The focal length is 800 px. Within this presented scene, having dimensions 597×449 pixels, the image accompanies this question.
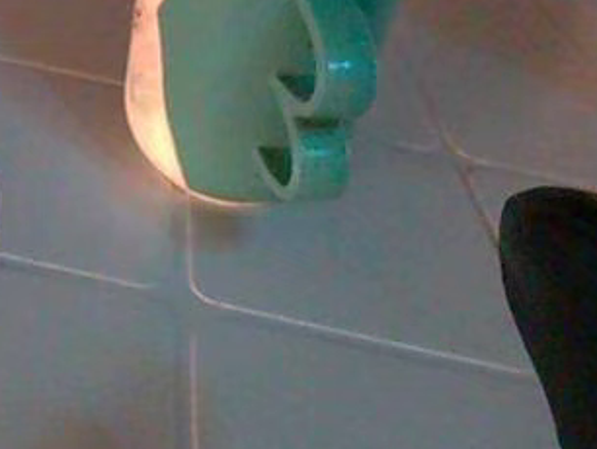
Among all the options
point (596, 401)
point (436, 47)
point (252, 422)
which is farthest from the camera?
point (436, 47)

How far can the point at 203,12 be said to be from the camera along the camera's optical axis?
0.207 metres

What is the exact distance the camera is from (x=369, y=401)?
19.9 centimetres

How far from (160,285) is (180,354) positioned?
0.078 feet

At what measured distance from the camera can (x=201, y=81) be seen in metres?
0.217

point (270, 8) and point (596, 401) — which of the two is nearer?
point (596, 401)

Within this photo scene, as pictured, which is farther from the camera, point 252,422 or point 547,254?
point 252,422

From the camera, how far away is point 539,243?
9.7 centimetres

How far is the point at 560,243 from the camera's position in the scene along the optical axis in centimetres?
9.3

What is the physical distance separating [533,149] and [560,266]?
238mm

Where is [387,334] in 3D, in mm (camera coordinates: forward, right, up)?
(218, 23, -29)

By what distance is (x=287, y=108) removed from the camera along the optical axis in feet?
0.677

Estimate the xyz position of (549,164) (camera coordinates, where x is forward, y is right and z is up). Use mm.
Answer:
(313, 94, 23)

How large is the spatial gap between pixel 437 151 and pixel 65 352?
0.166 metres

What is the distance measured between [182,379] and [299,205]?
0.082 metres

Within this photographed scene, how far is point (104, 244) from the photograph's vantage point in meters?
0.220

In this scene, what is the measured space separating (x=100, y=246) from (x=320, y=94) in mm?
76

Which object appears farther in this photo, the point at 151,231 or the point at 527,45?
the point at 527,45

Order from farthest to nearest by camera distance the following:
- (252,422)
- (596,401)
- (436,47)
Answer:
(436,47), (252,422), (596,401)

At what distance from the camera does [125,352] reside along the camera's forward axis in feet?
0.632

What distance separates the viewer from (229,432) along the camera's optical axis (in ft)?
0.596

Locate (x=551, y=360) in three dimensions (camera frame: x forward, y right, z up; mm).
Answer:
(94, 28, -15)
